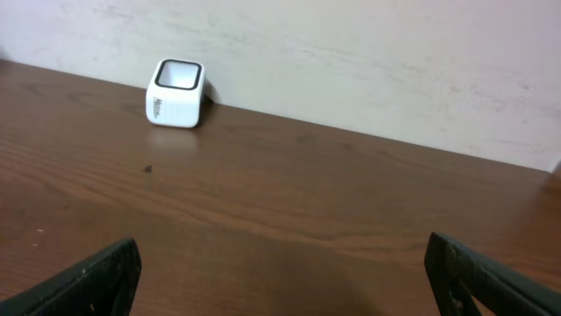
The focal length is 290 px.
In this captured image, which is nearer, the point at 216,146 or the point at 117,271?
the point at 117,271

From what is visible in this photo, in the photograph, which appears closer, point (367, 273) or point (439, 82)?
point (367, 273)

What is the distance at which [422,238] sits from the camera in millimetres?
352

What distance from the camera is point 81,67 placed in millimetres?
611

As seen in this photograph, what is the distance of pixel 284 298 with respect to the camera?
256mm

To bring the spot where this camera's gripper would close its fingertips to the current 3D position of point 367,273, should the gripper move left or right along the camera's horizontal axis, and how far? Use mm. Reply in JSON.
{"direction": "right", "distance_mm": 93}

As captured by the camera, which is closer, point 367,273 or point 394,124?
point 367,273

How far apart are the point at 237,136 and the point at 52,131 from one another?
10.94 inches

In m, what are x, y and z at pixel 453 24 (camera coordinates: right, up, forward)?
(0.304, 0.230, 0.488)

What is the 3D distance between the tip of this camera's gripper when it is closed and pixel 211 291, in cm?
18.6

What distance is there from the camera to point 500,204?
0.450 metres

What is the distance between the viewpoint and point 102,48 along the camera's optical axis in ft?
1.910

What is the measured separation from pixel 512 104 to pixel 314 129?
383mm

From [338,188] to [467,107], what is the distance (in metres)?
0.346

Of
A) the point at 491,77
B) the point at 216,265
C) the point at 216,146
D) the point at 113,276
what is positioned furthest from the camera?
the point at 491,77

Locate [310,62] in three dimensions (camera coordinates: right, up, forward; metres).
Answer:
(0.063, 0.179, 0.542)

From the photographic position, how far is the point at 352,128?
0.599 m

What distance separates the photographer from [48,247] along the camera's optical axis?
0.262 metres

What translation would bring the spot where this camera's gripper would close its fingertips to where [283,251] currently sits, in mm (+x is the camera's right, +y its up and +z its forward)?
(6, -65, 207)

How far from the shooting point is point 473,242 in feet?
1.180

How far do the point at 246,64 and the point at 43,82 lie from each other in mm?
411

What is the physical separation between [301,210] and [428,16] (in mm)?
404

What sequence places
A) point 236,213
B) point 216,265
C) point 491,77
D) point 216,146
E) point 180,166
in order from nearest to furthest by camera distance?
1. point 216,265
2. point 236,213
3. point 180,166
4. point 216,146
5. point 491,77

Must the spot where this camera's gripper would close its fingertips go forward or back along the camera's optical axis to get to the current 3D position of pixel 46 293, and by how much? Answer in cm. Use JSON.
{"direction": "back", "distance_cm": 3.6}

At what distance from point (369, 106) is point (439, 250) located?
518mm

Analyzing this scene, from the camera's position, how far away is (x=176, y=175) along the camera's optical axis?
0.380 meters

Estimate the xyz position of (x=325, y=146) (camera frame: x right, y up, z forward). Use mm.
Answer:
(87, 19, 520)
